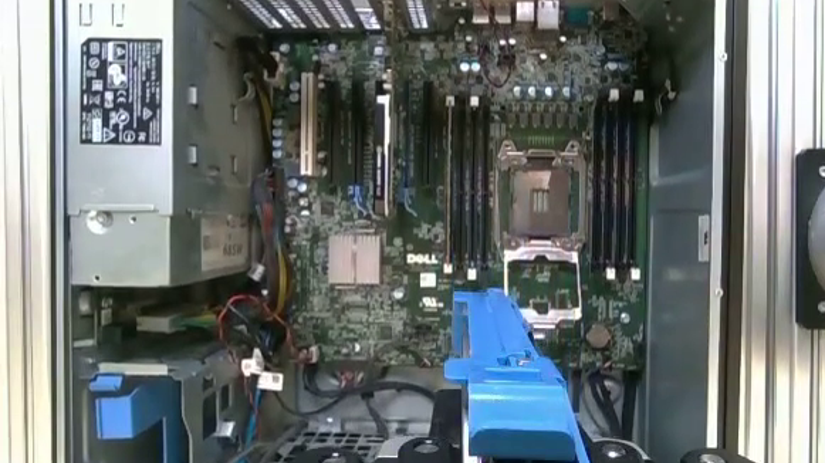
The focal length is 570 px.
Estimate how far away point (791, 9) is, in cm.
49.6
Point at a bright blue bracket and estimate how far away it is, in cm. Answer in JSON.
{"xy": [518, 404], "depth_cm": 11.2}
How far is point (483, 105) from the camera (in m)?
0.475
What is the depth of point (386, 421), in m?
0.507
